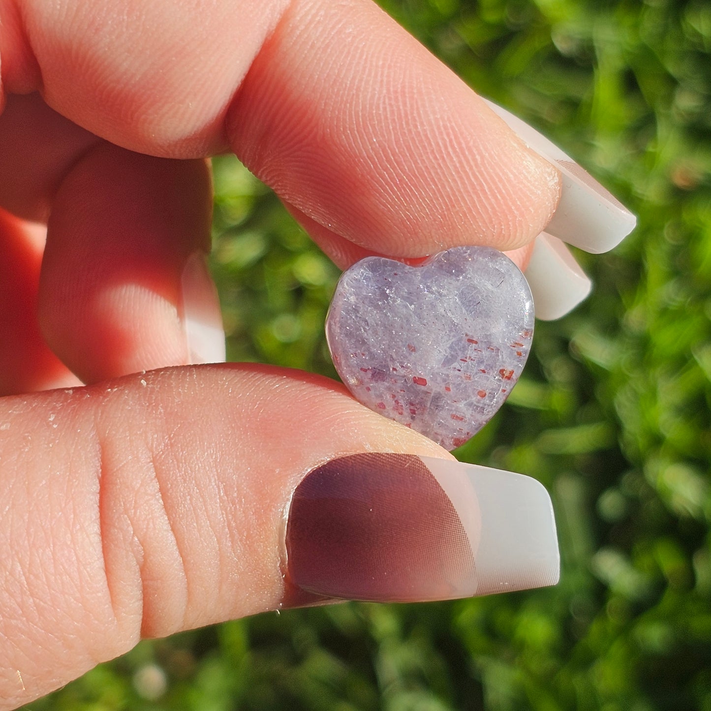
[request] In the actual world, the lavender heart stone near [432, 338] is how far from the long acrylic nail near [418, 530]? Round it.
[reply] 2 cm.
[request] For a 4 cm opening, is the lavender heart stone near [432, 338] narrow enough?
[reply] Yes.
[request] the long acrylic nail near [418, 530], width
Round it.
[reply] 1 cm.
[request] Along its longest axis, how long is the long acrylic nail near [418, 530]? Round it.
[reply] 2 cm.
